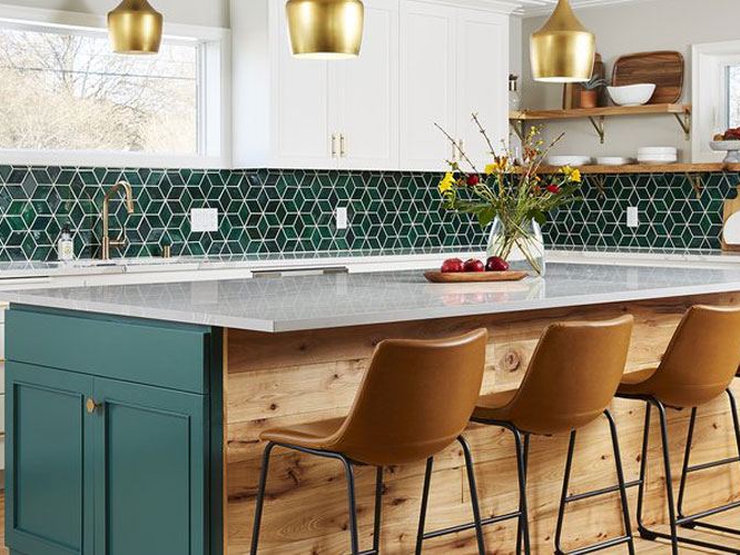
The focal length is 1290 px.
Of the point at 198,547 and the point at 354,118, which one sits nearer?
the point at 198,547

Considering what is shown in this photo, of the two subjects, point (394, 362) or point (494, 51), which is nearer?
point (394, 362)

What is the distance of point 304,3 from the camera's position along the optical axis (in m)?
3.41

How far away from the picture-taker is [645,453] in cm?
416

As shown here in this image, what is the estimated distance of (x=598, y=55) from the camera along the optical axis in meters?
7.31

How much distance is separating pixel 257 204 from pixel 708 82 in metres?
2.51

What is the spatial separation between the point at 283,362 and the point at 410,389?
52 centimetres

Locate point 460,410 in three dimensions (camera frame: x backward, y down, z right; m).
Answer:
(-3.05, 0.32, 0.21)

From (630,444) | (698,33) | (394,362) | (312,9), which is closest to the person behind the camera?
(394,362)

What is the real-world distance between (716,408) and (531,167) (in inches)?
44.2

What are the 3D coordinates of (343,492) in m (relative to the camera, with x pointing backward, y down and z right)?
(-3.48, 0.58, -0.07)

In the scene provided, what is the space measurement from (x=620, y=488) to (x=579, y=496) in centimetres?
25

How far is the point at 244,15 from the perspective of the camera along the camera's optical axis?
6265mm

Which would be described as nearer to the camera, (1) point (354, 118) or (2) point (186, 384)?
(2) point (186, 384)

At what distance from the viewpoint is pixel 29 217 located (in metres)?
5.74

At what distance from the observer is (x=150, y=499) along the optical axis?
10.8 feet

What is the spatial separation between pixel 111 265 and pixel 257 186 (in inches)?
53.5

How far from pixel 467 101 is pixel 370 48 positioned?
742 millimetres

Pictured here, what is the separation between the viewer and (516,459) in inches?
149

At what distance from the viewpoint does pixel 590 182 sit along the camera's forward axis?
751cm

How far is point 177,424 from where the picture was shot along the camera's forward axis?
3178 mm

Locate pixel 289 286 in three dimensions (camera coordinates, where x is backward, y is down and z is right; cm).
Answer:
(-398, 3, -25)

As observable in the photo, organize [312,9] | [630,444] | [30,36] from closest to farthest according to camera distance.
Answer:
1. [312,9]
2. [630,444]
3. [30,36]
